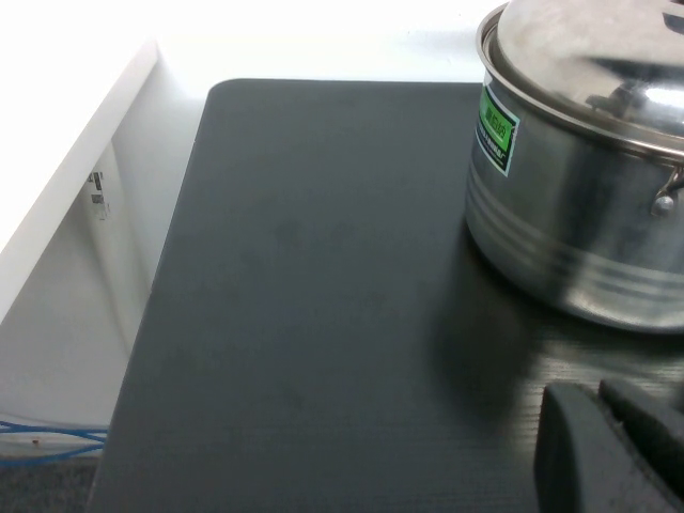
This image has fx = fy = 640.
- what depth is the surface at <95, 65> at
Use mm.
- 588 mm
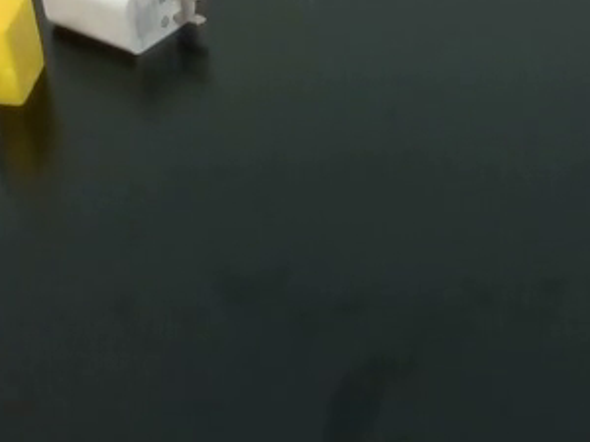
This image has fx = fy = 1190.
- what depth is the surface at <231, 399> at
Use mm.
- 376 mm
